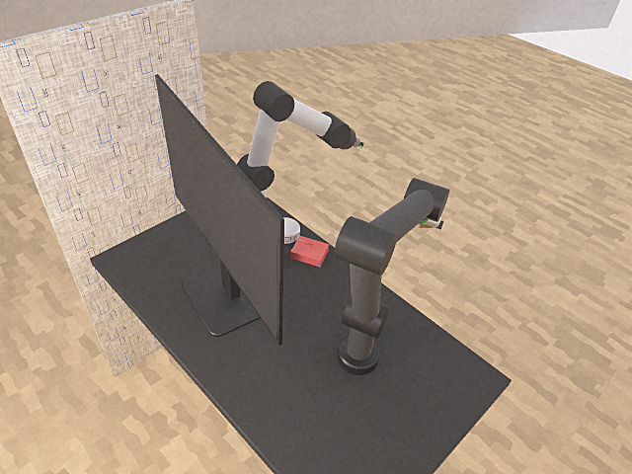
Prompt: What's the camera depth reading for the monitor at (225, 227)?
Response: 3.7 ft.

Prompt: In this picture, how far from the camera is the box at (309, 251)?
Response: 4.8 ft.

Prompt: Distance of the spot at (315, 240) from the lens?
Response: 4.9 ft.

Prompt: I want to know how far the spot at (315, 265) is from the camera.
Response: 4.8 ft.

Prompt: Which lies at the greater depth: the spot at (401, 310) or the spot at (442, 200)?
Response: The spot at (401, 310).

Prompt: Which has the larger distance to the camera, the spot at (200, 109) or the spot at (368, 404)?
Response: The spot at (200, 109).

